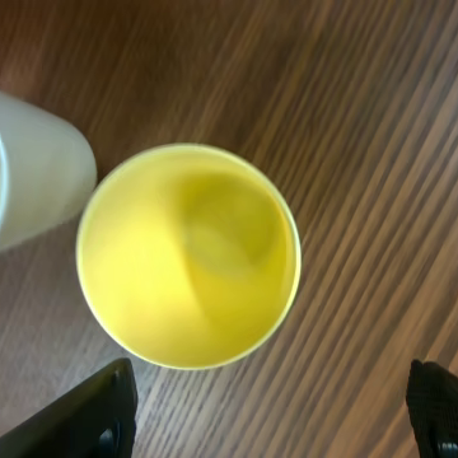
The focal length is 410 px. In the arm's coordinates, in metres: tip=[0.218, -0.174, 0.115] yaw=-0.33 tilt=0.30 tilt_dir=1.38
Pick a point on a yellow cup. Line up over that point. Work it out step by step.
Yellow cup: at (188, 243)
Spot straight below the gripper: (293, 262)
Gap right in the picture ≈ -0.054 m
Gap up in the picture ≈ 0.011 m
Picture right, in the arm's axes = (cos(yaw), sin(yaw)) = (cos(-0.33), sin(-0.33)) = (0.946, -0.324)
Picture up, in the arm's axes = (-sin(yaw), cos(yaw)) = (0.324, 0.946)
Move = gap right × picture right + gap up × picture up = -0.054 × (0.946, -0.324) + 0.011 × (0.324, 0.946) = (-0.048, 0.028) m
New position = tip + move = (0.218, -0.174) + (-0.048, 0.028) = (0.170, -0.146) m
Length of the move = √((-0.048)² + 0.028²) = 0.056 m
Already lined up (within 0.02 m)? 0.056 ≥ 0.02, so no
